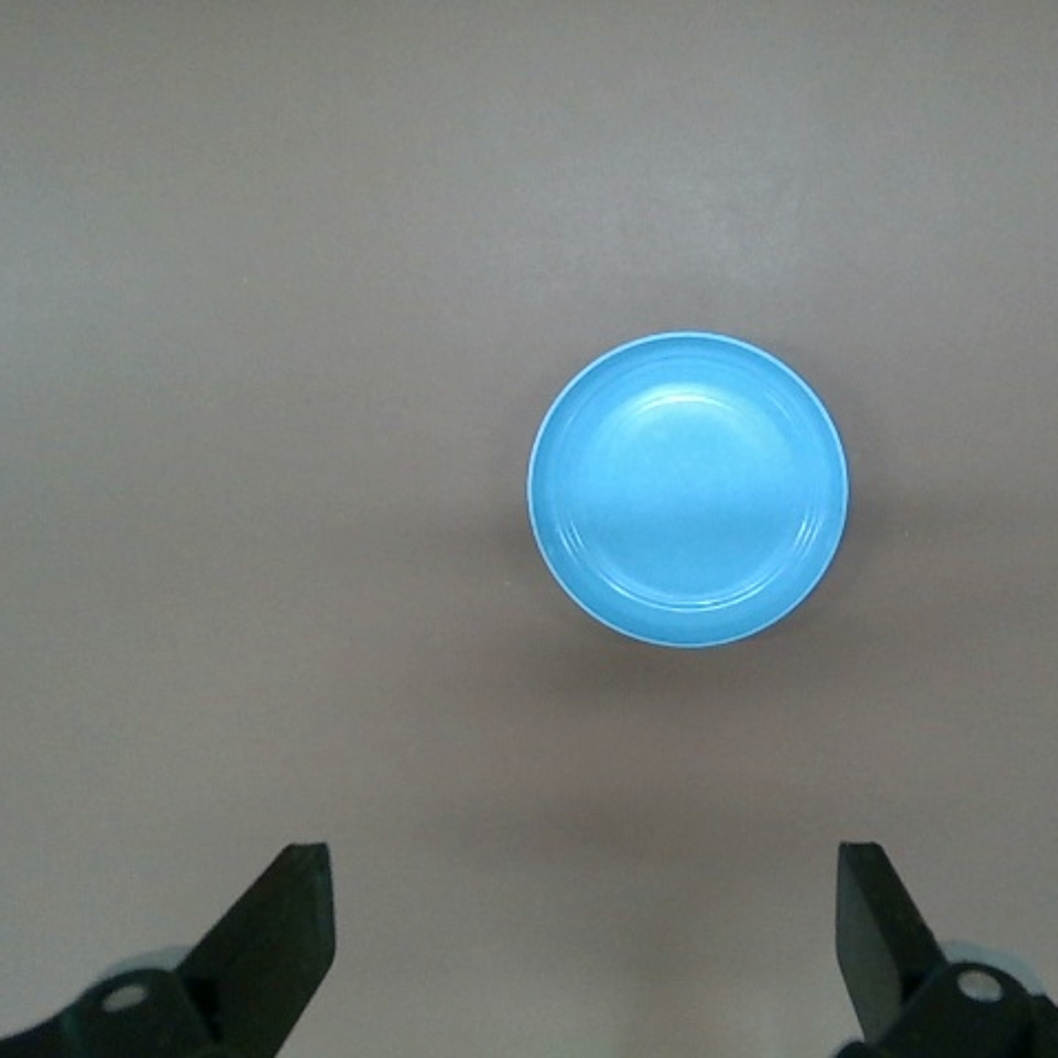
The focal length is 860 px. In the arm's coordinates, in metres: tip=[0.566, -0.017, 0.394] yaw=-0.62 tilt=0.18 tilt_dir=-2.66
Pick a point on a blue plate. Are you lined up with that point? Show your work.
Blue plate: at (686, 474)
Spot straight below the gripper: (676, 483)
Offset right in the image ~ 0.006 m
Offset up in the image ~ 0.005 m
Image right, in the arm's axes = (cos(yaw), sin(yaw)) = (cos(-0.62), sin(-0.62)) = (0.814, -0.581)
Image up, in the arm's axes = (-sin(yaw), cos(yaw)) = (0.581, 0.814)
Move = offset right * image right + offset up * image up = 0.006 * (0.814, -0.581) + 0.005 * (0.581, 0.814) = (0.008, 0.001) m
Goal = tip + move = (0.566, -0.017) + (0.008, 0.001) = (0.574, -0.016) m
Distance to move = sqrt(0.008**2 + 0.001**2) = 0.008 m
Lined up (within 0.02 m)? 0.008 < 0.02, so yes
